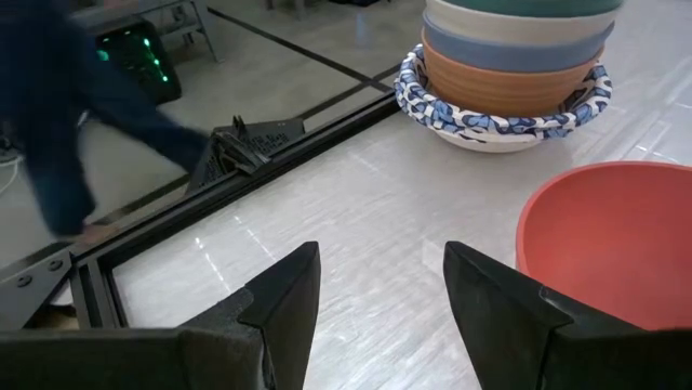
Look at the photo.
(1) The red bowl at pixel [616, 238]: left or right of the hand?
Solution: The red bowl at pixel [616, 238] is positioned to the gripper's right.
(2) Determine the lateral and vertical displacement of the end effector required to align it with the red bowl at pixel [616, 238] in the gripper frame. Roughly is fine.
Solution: Aligning the claw with the red bowl at pixel [616, 238] in the end effector's frame takes 16 centimeters right and 5 centimeters down.
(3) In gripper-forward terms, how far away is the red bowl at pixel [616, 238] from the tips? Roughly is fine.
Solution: Along the gripper's pointing direction, the red bowl at pixel [616, 238] lies ahead of the fingertips by 11 centimeters.
